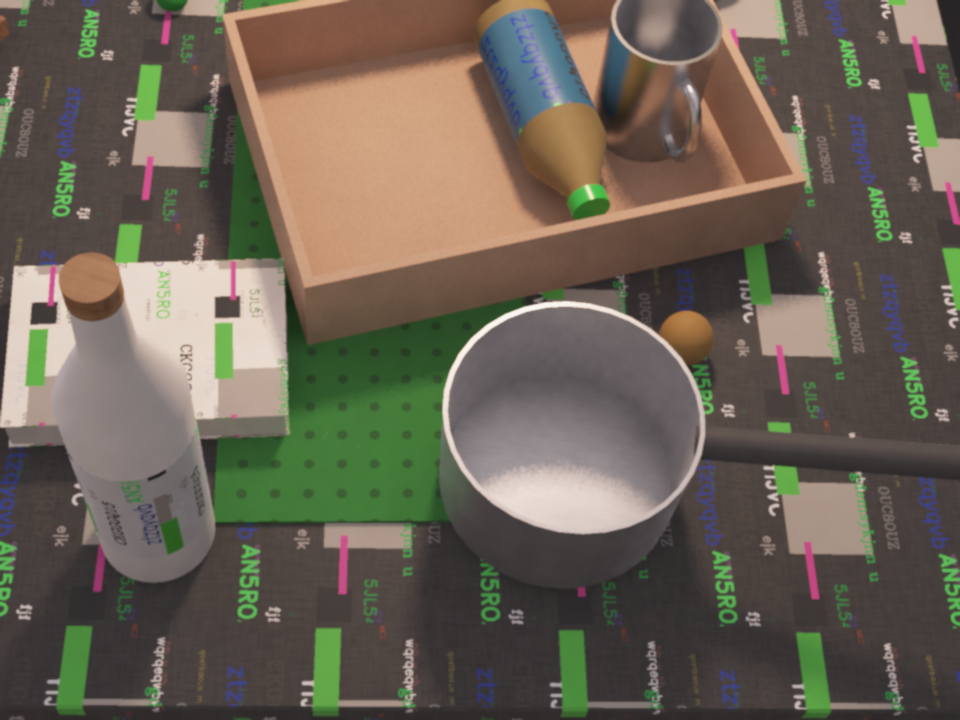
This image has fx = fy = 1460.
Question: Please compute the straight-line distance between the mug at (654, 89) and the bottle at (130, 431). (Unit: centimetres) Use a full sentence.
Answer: distance from the mug at (654, 89) to the bottle at (130, 431) is roughly 50.2 cm

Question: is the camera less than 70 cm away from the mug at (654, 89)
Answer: no

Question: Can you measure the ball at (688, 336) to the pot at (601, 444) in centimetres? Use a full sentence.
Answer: From the ball at (688, 336) to the pot at (601, 444) it is 10.1 cm.

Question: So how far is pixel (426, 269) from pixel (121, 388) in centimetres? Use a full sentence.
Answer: The actual distance between pixel (426, 269) and pixel (121, 388) is close to 30.2 cm.

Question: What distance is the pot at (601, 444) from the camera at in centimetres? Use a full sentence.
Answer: Measured from the camera, the pot at (601, 444) is 103.6 cm away.

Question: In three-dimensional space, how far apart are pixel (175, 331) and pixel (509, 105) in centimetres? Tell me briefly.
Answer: The 3D distance between pixel (175, 331) and pixel (509, 105) comes to 31.5 cm.

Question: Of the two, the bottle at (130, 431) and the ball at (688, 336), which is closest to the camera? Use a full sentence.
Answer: Of the bottle at (130, 431) and the ball at (688, 336), nearest the camera position is the bottle.

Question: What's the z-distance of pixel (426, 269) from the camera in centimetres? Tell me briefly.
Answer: Pixel (426, 269) has a depth from the camera of 102.7 cm.

